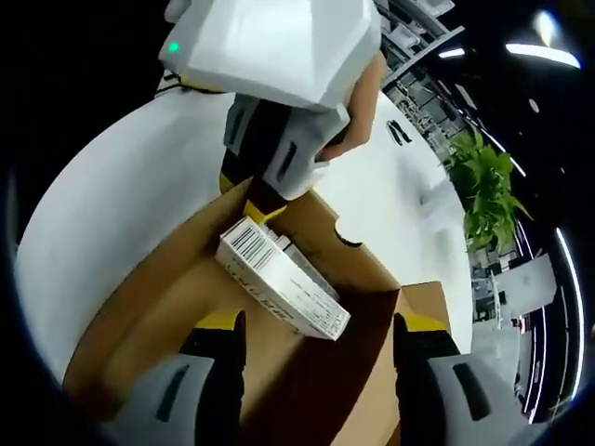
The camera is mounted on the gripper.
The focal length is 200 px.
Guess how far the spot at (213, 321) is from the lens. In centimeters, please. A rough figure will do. Looks like 9 centimeters.
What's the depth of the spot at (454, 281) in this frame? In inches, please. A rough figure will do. Estimated at 21 inches.
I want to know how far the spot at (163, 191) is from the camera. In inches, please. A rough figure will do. It's 6 inches away.
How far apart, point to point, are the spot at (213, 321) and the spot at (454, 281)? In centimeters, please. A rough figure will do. 71 centimeters or so.
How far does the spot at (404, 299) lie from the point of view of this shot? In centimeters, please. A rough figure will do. Somewhere near 17 centimeters.
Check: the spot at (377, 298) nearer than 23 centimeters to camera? yes
